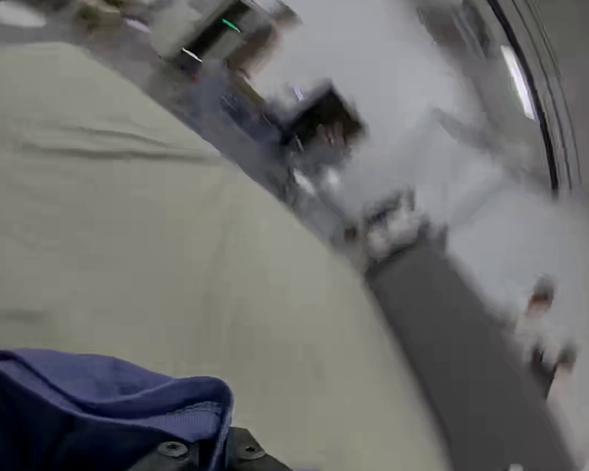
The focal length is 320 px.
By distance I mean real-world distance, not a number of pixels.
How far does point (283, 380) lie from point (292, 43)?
7.063 m

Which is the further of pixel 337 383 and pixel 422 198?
pixel 422 198

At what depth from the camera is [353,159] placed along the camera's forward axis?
307.90 inches

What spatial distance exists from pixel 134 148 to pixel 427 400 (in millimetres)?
1461

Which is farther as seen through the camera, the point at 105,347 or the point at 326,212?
the point at 326,212

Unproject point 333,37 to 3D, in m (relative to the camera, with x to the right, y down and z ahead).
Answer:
(1.046, -4.293, 6.165)

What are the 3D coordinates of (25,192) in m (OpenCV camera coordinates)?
(-0.407, -0.089, 0.370)

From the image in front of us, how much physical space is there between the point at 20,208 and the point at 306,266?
952 millimetres

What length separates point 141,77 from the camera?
364.1 cm

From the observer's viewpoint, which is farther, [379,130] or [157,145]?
[379,130]

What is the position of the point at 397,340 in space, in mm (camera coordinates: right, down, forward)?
(537, 503, 1508)

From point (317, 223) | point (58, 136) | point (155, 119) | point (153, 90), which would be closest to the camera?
point (58, 136)

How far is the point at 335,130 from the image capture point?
289.54 inches

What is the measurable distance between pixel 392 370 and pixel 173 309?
39.16 inches

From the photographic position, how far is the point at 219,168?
119.3 cm

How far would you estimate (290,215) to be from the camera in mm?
1550

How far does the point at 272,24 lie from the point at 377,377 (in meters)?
6.903

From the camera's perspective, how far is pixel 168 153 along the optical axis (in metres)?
0.913

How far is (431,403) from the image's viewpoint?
1.187 m

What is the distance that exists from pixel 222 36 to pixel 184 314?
272.16 inches

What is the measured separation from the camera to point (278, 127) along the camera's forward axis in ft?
20.932

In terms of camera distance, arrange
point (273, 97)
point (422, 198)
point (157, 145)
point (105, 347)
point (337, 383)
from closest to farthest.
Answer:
point (105, 347) < point (337, 383) < point (157, 145) < point (273, 97) < point (422, 198)

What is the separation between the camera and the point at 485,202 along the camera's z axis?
7476 mm
